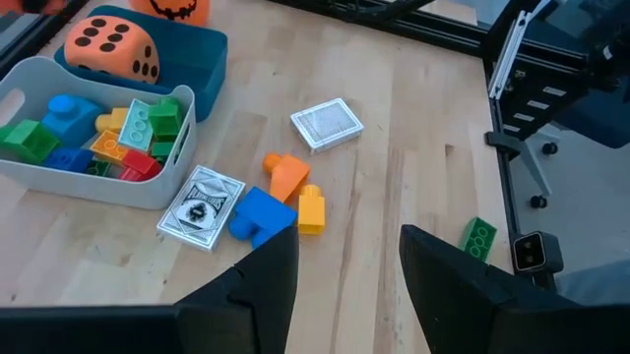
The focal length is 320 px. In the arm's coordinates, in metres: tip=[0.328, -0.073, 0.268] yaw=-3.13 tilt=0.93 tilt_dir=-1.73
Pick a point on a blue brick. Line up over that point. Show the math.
Blue brick: at (263, 216)
Spot straight below the gripper: (273, 333)
Offset right in the image ≈ -0.023 m
Offset up in the image ≈ 0.117 m
Image right, in the arm's axes = (cos(yaw), sin(yaw)) = (cos(-3.13), sin(-3.13)) = (-1.000, -0.012)
Image up, in the arm's axes = (-sin(yaw), cos(yaw)) = (0.012, -1.000)
Move = offset right · image right + offset up · image up = -0.023 · (-1.000, -0.012) + 0.117 · (0.012, -1.000) = (0.024, -0.117) m
Target = tip + move = (0.328, -0.073) + (0.024, -0.117) = (0.352, -0.190) m
Distance to move = √(0.024² + (-0.117)²) = 0.119 m
Lined up before the move (within 0.02 m)? 0.119 ≥ 0.02, so no
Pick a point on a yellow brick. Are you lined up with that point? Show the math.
Yellow brick: at (311, 211)
Spot straight below the gripper: (273, 333)
Offset right in the image ≈ 0.032 m
Offset up in the image ≈ 0.128 m
Image right, in the arm's axes = (cos(yaw), sin(yaw)) = (cos(-3.13), sin(-3.13)) = (-1.000, -0.012)
Image up, in the arm's axes = (-sin(yaw), cos(yaw)) = (0.012, -1.000)
Move = offset right · image right + offset up · image up = 0.032 · (-1.000, -0.012) + 0.128 · (0.012, -1.000) = (-0.030, -0.128) m
Target = tip + move = (0.328, -0.073) + (-0.030, -0.128) = (0.298, -0.201) m
Distance to move = √((-0.030)² + (-0.128)²) = 0.131 m
Lined up (within 0.02 m)? 0.131 ≥ 0.02, so no
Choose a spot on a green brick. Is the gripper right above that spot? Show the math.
Green brick: at (479, 232)
Spot straight below the gripper: (273, 333)
Offset right in the image ≈ 0.259 m
Offset up in the image ≈ 0.123 m
Image right, in the arm's axes = (cos(yaw), sin(yaw)) = (cos(-3.13), sin(-3.13)) = (-1.000, -0.012)
Image up, in the arm's axes = (-sin(yaw), cos(yaw)) = (0.012, -1.000)
Move = offset right · image right + offset up · image up = 0.259 · (-1.000, -0.012) + 0.123 · (0.012, -1.000) = (-0.258, -0.126) m
Target = tip + move = (0.328, -0.073) + (-0.258, -0.126) = (0.070, -0.199) m
Distance to move = √((-0.258)² + (-0.126)²) = 0.287 m
Lined up (within 0.02 m)? 0.287 ≥ 0.02, so no
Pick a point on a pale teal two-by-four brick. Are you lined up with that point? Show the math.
Pale teal two-by-four brick: at (136, 133)
Spot straight below the gripper: (273, 333)
Offset right in the image ≈ -0.181 m
Offset up in the image ≈ 0.206 m
Image right, in the arm's axes = (cos(yaw), sin(yaw)) = (cos(-3.13), sin(-3.13)) = (-1.000, -0.012)
Image up, in the arm's axes = (-sin(yaw), cos(yaw)) = (0.012, -1.000)
Move = offset right · image right + offset up · image up = -0.181 · (-1.000, -0.012) + 0.206 · (0.012, -1.000) = (0.183, -0.204) m
Target = tip + move = (0.328, -0.073) + (0.183, -0.204) = (0.511, -0.277) m
Distance to move = √(0.183² + (-0.204)²) = 0.274 m
Lined up (within 0.02 m)? 0.274 ≥ 0.02, so no
